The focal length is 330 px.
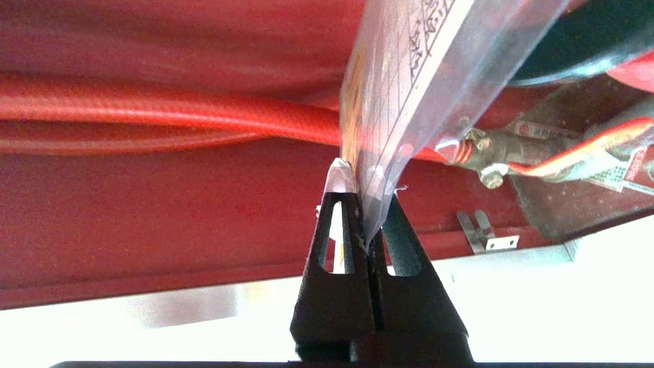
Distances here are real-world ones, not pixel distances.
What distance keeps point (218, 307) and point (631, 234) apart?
346mm

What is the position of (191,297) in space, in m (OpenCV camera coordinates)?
(-0.082, 0.067, 0.200)

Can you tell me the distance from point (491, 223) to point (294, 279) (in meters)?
0.234

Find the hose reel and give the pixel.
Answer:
[153, 107]

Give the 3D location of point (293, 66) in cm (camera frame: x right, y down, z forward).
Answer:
(-2.7, -9.6, 26.5)

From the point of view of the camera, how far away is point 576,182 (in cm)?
33.5

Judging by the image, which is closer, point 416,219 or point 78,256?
point 78,256

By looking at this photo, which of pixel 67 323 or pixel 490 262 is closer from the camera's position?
pixel 67 323

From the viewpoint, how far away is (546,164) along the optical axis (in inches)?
8.51

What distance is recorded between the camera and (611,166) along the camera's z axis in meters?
0.288

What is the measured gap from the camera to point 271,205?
260 mm

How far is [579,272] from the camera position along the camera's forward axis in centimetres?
32.5

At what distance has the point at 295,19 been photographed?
22.8 centimetres

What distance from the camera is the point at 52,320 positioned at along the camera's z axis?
0.172m

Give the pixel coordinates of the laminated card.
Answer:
[409,67]

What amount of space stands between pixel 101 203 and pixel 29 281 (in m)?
0.055

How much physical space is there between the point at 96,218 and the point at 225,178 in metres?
0.086

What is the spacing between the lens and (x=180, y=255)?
21.9 cm
